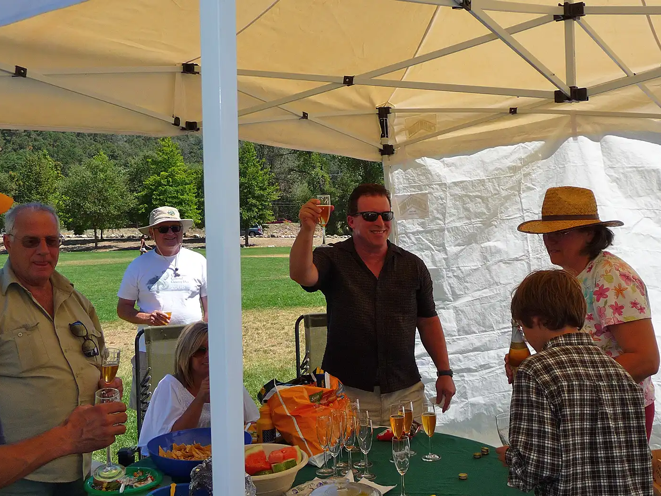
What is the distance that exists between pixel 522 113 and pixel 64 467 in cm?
323

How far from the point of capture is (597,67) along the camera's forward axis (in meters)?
3.61

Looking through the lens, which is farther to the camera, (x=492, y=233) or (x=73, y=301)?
(x=492, y=233)

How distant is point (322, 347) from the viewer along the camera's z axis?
12.4 feet

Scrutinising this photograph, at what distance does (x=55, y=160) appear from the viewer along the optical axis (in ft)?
111

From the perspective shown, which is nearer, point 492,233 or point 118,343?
point 492,233

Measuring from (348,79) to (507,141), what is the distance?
50.8 inches

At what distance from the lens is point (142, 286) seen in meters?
4.59

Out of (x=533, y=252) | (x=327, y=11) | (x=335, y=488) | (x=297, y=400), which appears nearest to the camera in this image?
(x=335, y=488)

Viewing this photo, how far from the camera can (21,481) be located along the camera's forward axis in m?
2.17

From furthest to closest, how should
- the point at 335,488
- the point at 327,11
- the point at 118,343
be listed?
the point at 118,343 → the point at 327,11 → the point at 335,488

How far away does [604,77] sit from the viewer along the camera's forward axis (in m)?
3.65

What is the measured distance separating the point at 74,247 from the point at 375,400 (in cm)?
2804

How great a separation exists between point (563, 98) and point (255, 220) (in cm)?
2711

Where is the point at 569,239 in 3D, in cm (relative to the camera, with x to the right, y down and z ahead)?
(93, -3, 239)

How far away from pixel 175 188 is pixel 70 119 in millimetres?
27869

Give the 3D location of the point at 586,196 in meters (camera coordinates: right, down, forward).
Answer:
(1.03, -0.20, 2.47)

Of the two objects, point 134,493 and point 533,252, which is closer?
point 134,493

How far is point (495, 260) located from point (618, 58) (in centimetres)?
150

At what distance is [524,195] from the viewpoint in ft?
13.4

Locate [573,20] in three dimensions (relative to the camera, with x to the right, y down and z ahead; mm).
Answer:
(1148, -1073, 2906)

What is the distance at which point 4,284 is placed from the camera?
226cm

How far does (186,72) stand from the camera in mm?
3432
